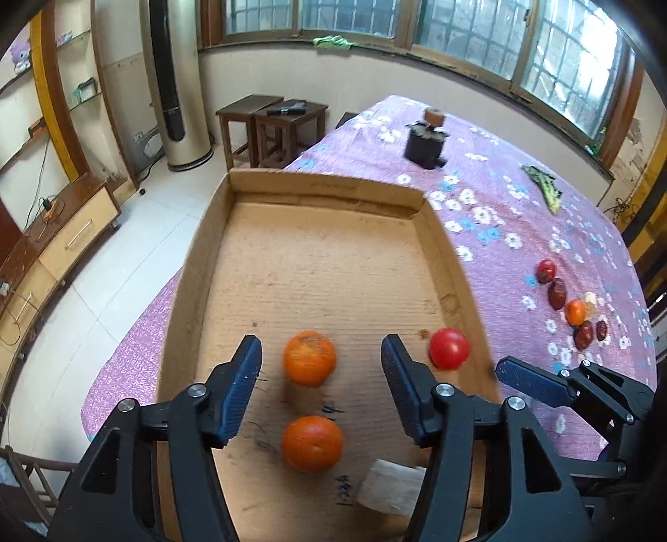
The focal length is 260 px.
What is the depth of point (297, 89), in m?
1.247
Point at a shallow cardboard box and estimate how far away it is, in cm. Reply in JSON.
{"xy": [329, 190], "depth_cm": 24.2}
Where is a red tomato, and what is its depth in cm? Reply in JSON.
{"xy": [449, 348], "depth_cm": 16.1}
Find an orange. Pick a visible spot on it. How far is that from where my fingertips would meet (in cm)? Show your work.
Where the fingertips would meet: pixel (320, 340), depth ≈ 13.1 cm
Orange: pixel (309, 357), depth ≈ 13.8 cm
Ahead = object depth − fingertip depth = 13.8 − 13.1 = 0.7 cm
Right of the fingertips ≈ -0.6 cm
Down from the fingertips ≈ 1.2 cm
Straight-line distance = √(ahead² + right² + down²) = √(0.7² + (-0.6)² + 1.2²) = 1.5 cm
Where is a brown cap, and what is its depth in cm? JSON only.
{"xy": [435, 117], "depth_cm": 29.7}
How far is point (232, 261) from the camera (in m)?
0.201
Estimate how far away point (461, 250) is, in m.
0.254
